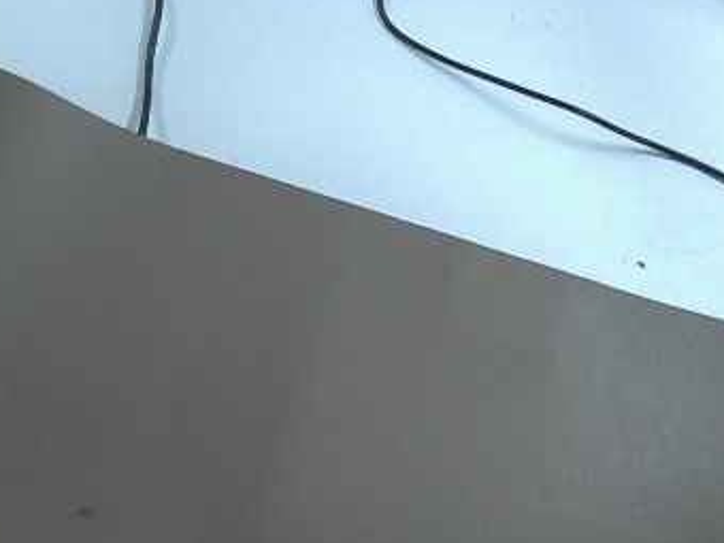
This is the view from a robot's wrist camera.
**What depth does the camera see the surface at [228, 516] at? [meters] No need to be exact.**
0.26 m

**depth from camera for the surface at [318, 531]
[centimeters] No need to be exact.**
27 cm

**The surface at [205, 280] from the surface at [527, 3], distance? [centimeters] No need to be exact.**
31 cm

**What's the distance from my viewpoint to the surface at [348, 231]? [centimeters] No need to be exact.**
31 cm

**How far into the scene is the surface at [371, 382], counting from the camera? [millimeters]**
291 mm

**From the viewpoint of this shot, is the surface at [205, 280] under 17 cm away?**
no

